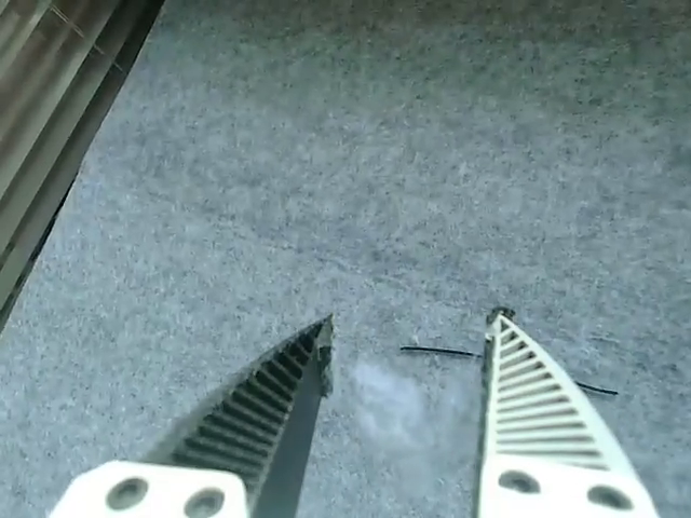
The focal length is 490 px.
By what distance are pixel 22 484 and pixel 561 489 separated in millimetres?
389

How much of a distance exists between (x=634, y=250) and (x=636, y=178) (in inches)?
1.60

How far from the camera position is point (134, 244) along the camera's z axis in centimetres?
35.9

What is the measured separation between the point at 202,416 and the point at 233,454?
11 millimetres

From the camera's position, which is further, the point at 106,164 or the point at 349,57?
the point at 106,164

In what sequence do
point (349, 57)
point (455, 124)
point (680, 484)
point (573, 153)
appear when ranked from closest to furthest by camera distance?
1. point (680, 484)
2. point (573, 153)
3. point (455, 124)
4. point (349, 57)

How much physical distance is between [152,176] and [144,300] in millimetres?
95

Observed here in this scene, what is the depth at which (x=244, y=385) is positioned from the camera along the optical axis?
104mm

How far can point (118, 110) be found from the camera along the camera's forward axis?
1.306ft

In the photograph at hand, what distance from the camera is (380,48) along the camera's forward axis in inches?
13.22

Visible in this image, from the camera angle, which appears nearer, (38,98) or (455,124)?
(455,124)

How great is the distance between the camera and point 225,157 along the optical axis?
0.353 m

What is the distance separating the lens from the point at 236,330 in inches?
12.42

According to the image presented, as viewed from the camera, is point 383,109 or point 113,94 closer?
point 383,109

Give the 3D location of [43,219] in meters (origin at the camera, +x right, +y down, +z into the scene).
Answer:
(-0.242, -0.031, 0.395)

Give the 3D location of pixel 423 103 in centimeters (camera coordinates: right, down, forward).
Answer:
(5.1, -10.0, 31.5)

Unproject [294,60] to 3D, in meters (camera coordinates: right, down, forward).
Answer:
(-0.037, -0.143, 0.356)

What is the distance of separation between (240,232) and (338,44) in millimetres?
150

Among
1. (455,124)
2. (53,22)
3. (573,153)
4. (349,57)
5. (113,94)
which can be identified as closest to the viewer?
(573,153)

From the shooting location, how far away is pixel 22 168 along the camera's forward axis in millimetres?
382

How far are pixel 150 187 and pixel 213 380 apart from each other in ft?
0.510

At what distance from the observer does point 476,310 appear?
0.272 meters

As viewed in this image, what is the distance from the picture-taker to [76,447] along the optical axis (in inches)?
13.03
